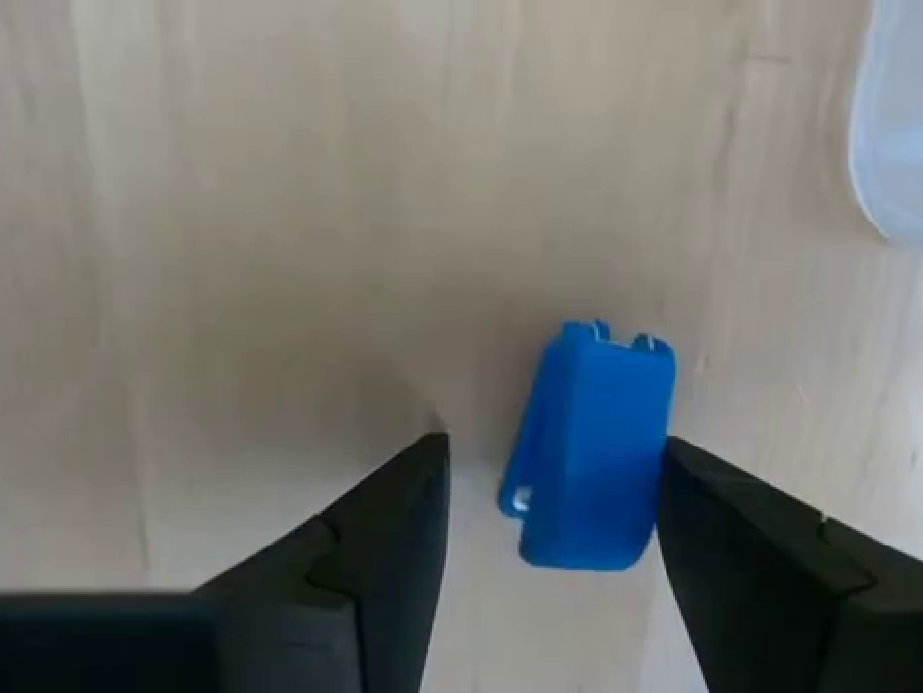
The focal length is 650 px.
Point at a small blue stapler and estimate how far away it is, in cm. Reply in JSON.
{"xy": [585, 466], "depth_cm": 9.8}
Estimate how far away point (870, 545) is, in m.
0.068
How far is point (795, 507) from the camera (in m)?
0.078
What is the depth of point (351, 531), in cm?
7.0
